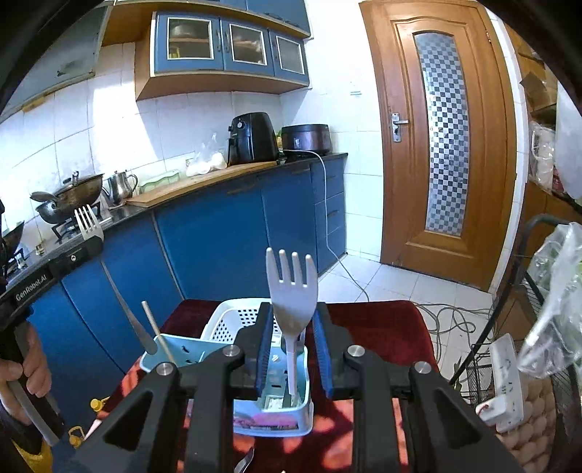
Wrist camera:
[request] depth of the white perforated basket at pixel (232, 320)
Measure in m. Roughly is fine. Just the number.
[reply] 0.38
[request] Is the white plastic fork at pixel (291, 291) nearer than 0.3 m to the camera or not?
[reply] Yes
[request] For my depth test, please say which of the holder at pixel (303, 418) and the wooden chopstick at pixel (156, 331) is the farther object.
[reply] wooden chopstick
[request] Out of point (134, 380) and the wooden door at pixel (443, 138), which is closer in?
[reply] point (134, 380)
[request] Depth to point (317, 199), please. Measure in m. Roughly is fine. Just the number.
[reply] 1.27
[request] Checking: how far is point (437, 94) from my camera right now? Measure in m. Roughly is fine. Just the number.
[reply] 0.81
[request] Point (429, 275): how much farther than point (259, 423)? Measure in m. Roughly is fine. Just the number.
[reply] 1.13
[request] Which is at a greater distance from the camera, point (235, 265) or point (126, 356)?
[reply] point (235, 265)
